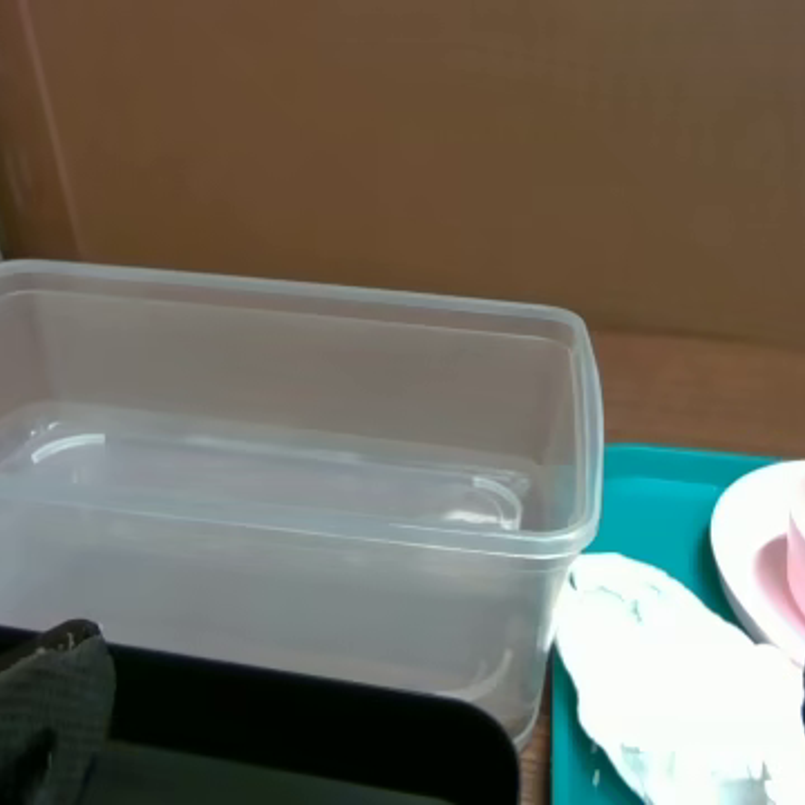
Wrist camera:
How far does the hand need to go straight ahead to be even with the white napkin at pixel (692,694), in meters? It's 0.12 m.
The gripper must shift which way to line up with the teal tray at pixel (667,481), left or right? I'd say right.
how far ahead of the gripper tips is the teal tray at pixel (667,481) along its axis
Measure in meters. Estimated 0.29 m.
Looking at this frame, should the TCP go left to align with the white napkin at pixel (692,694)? No.
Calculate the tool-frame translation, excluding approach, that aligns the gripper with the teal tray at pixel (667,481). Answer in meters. Move the gripper 0.12 m right and 0.15 m down.
